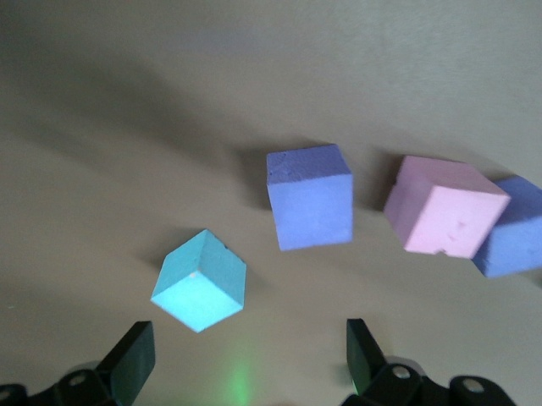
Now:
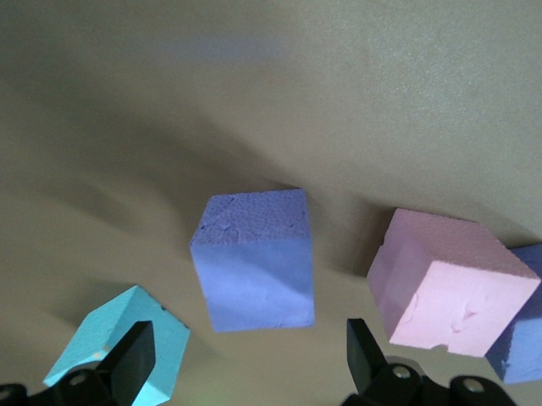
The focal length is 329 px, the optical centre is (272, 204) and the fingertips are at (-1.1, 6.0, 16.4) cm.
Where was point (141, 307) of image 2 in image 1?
[212, 245]
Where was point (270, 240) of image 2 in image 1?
[324, 178]
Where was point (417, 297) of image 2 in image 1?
[424, 214]
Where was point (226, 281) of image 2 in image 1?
[291, 210]
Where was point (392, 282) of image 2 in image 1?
[405, 208]
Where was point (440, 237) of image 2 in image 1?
[439, 172]
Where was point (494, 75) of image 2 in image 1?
[476, 51]
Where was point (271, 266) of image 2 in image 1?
[323, 197]
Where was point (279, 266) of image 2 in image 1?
[328, 197]
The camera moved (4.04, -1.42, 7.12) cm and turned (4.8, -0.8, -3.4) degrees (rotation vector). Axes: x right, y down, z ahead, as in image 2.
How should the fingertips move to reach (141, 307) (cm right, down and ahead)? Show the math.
Same point in image 1: (212, 245)
Lens distortion: small
Without the rotation = (212, 245) rotated by (-4.8, 0.8, 3.4) degrees = (213, 270)
Disparity in x = 213 - 141 = 72 px
Pixels from centre = 213 - 272 = -59 px
Depth = (focal length · move right - pixels from centre · move ahead) / disparity = (329 · 4.04 - (-59) · 7.12) / 72 = (1329.16 - (-420.08)) / 72 = 1749.24 / 72 = 24.3 cm
Right of the camera ≈ -9.8 cm
Down from the camera ≈ 7.7 cm
From the fingertips = (right, down, depth) - fingertips = (-9.8, 7.7, 24.3) - (-1.1, 6.0, 16.4) = (-8.7, 1.7, 7.9) cm
If I closed now, would that point be between the fingertips? no
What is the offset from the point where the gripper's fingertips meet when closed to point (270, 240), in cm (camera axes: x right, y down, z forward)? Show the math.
Same point in image 1: (324, 178)
Lens distortion: small
Without the rotation = (324, 178) rotated by (-4.8, 0.8, 3.4) degrees = (329, 209)
Disparity in x = 329 - 270 = 59 px
Pixels from centre = 329 - 272 = 57 px
Depth = (focal length · move right - pixels from centre · move ahead) / disparity = (329 · 4.04 - 57 · 7.12) / 59 = (1329.16 - 405.84) / 59 = 923.32 / 59 = 15.6 cm
Right of the camera = (x - centre x) · depth / focal length = (270 - 272) · 15.6 / 329 = -0.1 cm
Down from the camera = (y - centre y) · depth / focal length = (240 - 204) · 15.6 / 329 = 1.7 cm
From the fingertips = (right, down, depth) - fingertips = (-0.1, 1.7, 15.6) - (-1.1, 6.0, 16.4) = (1.0, -4.3, -0.8) cm
If I closed now, would that point be between the fingertips? no
